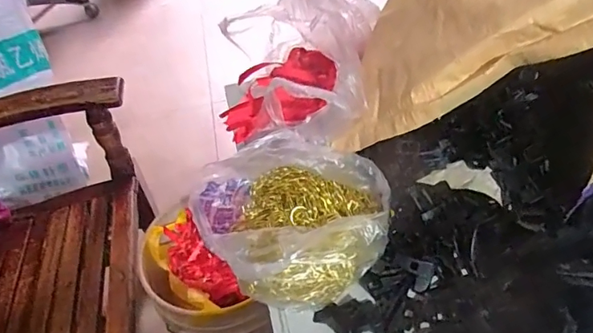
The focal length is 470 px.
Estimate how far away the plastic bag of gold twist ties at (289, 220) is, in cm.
55.2
